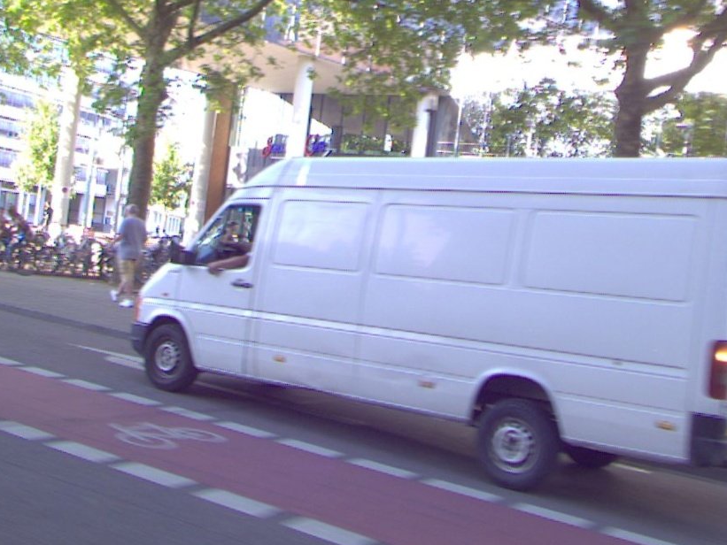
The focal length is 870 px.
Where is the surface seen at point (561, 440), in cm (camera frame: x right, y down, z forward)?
(149, 121, 652)

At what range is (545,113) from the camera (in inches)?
739

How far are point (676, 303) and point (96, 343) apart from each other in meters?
8.50

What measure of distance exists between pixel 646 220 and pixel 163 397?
5.00 m

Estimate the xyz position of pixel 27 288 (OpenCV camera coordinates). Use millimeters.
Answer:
(-6406, 292, 16954)

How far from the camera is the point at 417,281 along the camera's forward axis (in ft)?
24.4

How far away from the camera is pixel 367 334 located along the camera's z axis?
767cm

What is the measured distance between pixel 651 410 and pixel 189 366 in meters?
4.77

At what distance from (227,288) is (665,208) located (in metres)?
4.33

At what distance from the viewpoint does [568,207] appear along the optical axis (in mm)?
6744

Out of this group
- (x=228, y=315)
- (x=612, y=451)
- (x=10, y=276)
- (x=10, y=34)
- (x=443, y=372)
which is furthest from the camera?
(x=10, y=34)

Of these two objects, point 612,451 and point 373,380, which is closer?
point 612,451

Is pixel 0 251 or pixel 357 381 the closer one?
pixel 357 381

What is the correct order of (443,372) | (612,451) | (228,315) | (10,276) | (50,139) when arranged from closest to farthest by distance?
(612,451) < (443,372) < (228,315) < (10,276) < (50,139)

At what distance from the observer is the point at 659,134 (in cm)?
3987

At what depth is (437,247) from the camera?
24.2 feet

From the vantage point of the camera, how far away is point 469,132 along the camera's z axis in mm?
50763

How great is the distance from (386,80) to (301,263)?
1268 centimetres

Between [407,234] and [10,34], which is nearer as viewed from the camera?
[407,234]

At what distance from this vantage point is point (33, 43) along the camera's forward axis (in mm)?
29490

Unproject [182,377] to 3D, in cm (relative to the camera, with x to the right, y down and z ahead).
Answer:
(-183, 103, 901)

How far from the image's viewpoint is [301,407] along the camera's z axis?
929 centimetres

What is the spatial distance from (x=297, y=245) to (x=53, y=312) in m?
7.55
